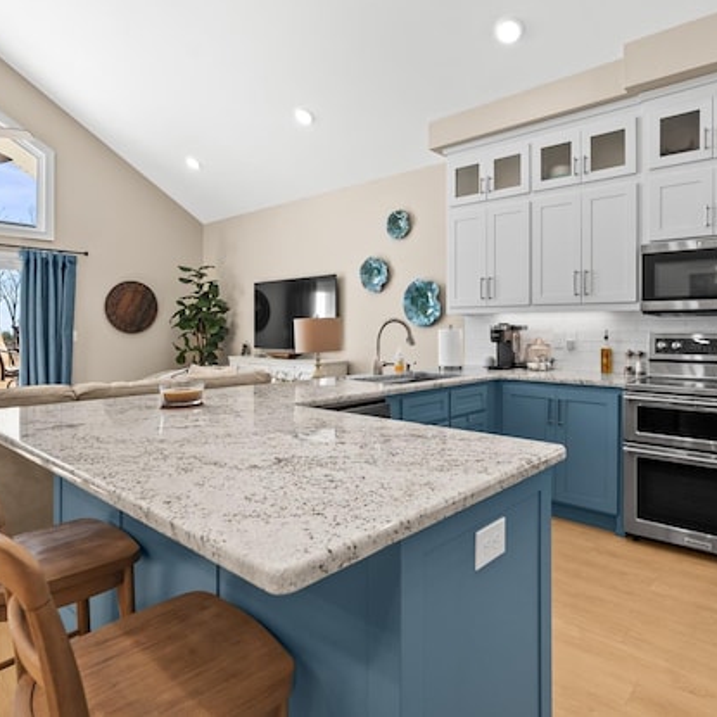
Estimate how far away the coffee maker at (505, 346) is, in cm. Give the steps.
Opposite edges: (508, 323), (508, 369)
Real span ≈ 35.4 cm
Span in the image = 369 - 323 = 46 px
Focal length ≈ 540 px
Depth = focal length * real span / span in the image = 540 * 35.4 / 46 = 415.6 cm
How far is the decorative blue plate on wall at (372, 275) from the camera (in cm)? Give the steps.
Opposite edges: (374, 256), (374, 293)
Real span ≈ 35.6 cm
Span in the image = 293 - 256 = 37 px
Depth = focal length * real span / span in the image = 540 * 35.6 / 37 = 519.6 cm
